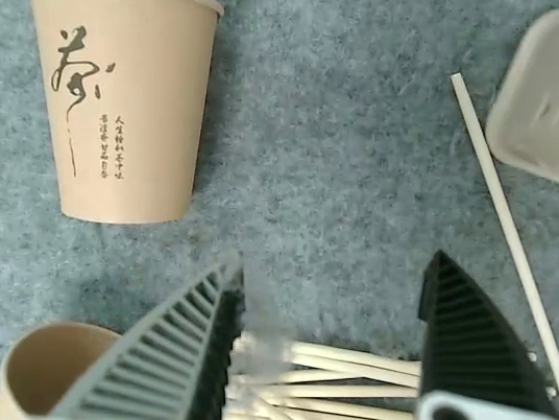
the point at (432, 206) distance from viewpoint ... 21.4 cm
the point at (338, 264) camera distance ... 21.7 cm
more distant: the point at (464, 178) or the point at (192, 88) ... The point at (464, 178)
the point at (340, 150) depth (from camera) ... 21.0 cm
